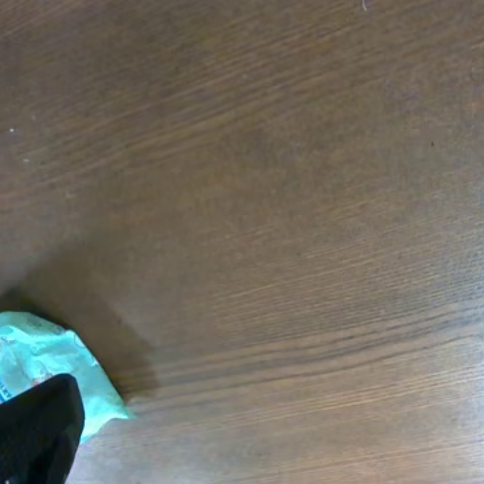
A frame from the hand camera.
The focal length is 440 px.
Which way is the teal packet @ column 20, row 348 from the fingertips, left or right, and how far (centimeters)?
Left by 18.3 cm
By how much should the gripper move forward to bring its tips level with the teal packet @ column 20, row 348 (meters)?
0.157 m
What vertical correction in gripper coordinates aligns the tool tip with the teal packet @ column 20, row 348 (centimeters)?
Down by 11.2 cm
